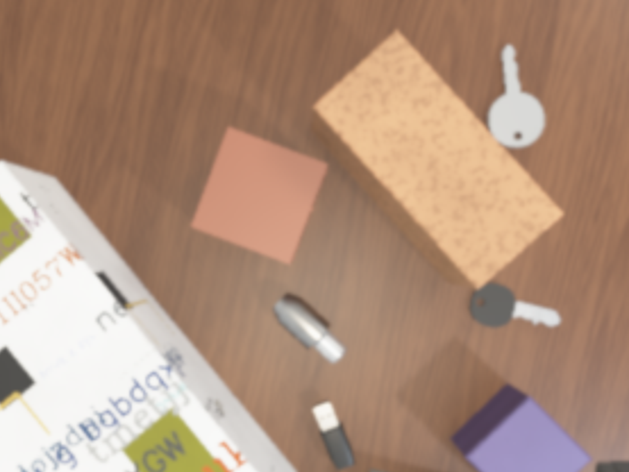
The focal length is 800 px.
depth excess of the key at 505,307 over the box at 432,164 (mm) = 61
depth excess of the plug at 334,436 over the spot at 132,355 (mm) = 59
the block at 521,450 distance from viewpoint (mm) = 348
foreground pick, the spot at 264,76 vs the spot at 98,330 = spot at 98,330
